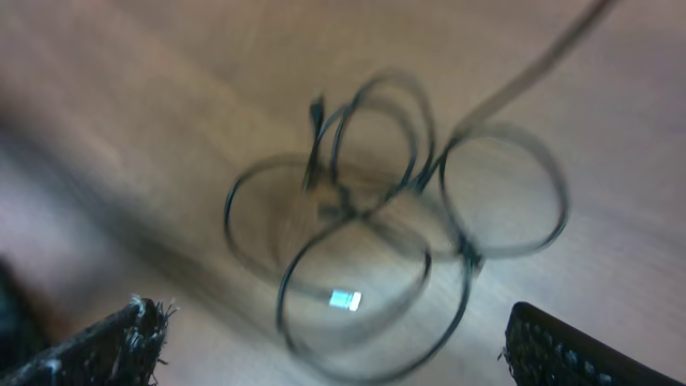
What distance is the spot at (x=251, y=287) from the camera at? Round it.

0.37 meters

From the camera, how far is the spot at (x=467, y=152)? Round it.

0.36 meters

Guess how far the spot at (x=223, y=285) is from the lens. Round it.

0.38 meters

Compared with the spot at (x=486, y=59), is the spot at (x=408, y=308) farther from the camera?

no

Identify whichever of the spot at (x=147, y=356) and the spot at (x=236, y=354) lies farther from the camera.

the spot at (x=236, y=354)

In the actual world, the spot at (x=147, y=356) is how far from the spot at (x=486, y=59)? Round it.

0.41 meters

